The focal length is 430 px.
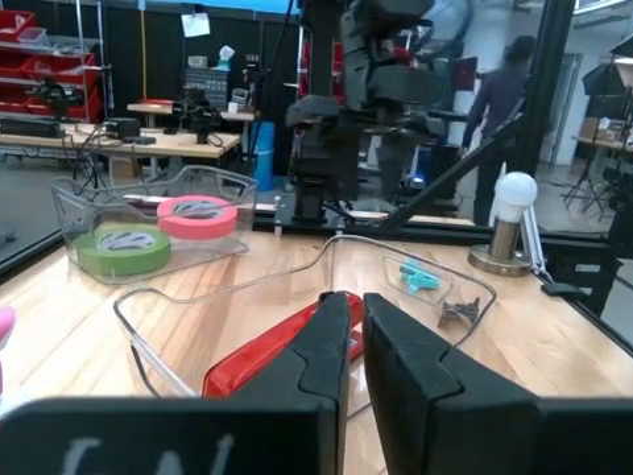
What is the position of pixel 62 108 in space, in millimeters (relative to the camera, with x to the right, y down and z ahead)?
(-1443, -731, 2421)

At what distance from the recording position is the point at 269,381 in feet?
0.21

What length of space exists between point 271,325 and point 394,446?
0.40 meters

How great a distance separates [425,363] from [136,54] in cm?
498.6

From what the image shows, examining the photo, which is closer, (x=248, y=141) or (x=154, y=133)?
(x=154, y=133)

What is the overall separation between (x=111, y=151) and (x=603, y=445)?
2.15 m

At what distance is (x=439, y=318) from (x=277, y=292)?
0.20 meters

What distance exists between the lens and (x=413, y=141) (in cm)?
48.2

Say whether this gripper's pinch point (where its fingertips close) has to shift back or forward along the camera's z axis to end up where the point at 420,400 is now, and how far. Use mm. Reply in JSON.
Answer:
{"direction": "back", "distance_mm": 46}

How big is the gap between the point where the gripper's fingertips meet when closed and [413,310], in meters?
0.43

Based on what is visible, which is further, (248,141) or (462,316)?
(248,141)

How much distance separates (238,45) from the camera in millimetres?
4346

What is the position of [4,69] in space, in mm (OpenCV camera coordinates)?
(-2746, -1480, 3749)

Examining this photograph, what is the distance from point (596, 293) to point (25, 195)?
4111mm

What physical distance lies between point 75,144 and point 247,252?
1640mm

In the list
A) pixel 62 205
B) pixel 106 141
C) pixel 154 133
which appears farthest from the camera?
pixel 154 133

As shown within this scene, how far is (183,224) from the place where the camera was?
0.61 meters

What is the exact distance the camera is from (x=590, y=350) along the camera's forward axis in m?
0.47

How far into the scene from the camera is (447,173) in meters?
0.74

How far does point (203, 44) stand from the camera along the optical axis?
14.195 ft

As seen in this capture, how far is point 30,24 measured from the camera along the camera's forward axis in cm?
397.0

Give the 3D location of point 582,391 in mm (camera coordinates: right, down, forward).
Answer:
(251, 145, 396)

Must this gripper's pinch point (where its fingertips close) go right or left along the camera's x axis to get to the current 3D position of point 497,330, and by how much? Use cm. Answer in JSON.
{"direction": "right", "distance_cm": 20.0}

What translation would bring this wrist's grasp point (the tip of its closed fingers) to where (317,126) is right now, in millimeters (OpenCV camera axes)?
(-10, -135, 331)

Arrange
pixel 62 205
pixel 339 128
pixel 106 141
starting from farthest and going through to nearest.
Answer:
pixel 106 141
pixel 62 205
pixel 339 128

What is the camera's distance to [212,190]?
706mm
